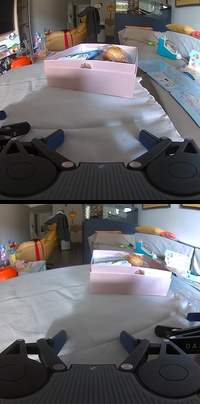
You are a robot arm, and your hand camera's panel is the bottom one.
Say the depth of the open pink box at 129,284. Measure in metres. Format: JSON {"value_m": 0.248}
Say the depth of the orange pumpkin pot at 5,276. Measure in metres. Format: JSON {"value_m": 0.424}
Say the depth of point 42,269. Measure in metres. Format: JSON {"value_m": 0.861}
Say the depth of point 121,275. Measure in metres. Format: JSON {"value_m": 0.236}
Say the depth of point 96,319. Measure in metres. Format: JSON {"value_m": 0.191}
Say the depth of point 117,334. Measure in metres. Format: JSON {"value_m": 0.166}
